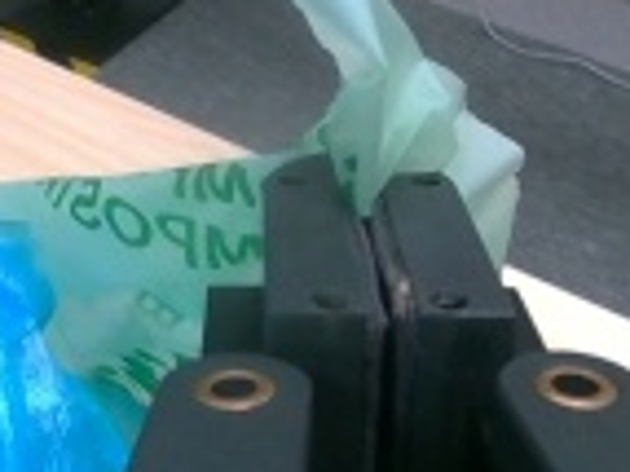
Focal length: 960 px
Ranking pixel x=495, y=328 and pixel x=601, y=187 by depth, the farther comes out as pixel x=601, y=187.
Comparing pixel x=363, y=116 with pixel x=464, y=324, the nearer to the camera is pixel x=464, y=324.
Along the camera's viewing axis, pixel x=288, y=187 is 0.107 m out.
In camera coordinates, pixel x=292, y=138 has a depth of 1.439 m.
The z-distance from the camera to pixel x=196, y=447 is 0.064 m.
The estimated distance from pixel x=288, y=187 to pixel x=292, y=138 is 1.340 m.
